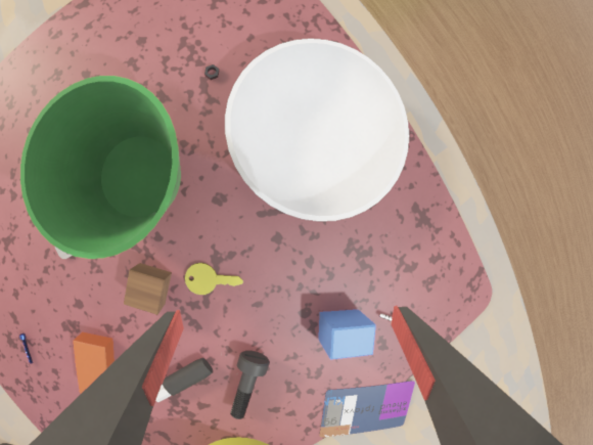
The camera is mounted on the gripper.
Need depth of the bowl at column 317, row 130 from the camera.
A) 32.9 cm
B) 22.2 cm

B)

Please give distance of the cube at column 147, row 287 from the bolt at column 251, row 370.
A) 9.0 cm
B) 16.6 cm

A)

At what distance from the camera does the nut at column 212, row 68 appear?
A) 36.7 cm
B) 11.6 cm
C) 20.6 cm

C)

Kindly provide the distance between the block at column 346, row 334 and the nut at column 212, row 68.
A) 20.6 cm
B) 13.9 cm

A)

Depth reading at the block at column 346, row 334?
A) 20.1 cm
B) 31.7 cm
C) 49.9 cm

A)

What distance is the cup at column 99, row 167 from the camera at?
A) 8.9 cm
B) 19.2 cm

B)

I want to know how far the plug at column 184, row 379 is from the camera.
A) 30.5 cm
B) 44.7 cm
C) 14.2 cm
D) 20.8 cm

D)

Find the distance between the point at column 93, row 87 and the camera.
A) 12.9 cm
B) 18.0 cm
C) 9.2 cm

A)

